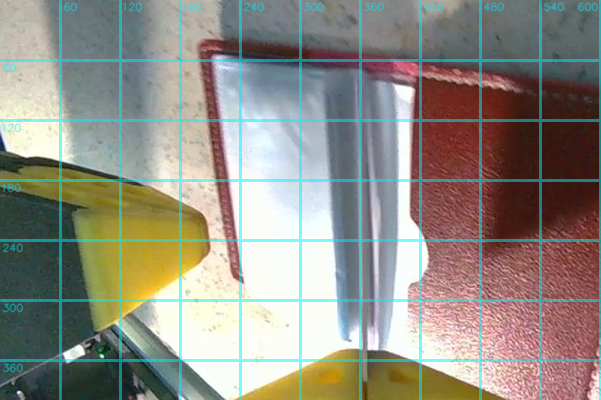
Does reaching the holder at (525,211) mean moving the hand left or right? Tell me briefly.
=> Right!
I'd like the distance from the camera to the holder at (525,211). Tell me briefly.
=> Roughly 11.3cm from the viewpoint.
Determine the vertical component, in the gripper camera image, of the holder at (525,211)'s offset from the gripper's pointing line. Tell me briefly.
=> A correction of 1.8cm up.
